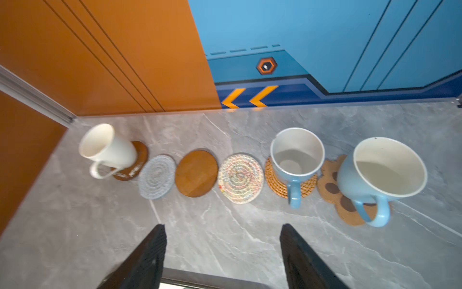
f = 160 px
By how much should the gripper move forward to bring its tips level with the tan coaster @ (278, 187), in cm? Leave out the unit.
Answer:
20.3
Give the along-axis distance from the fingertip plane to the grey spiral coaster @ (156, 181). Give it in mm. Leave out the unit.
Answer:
262
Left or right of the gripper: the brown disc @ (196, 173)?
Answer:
left
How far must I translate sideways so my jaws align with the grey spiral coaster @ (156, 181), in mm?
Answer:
left by 170
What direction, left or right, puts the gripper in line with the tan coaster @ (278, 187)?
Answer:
right
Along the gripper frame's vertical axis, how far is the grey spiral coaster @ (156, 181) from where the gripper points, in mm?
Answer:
down by 183
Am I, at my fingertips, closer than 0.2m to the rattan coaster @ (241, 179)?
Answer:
no
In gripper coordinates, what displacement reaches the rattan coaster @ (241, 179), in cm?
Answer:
right by 3.9, down by 15.2, forward by 22.9
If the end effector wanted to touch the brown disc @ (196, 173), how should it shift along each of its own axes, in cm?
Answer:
left by 6.7, down by 15.5, forward by 25.5
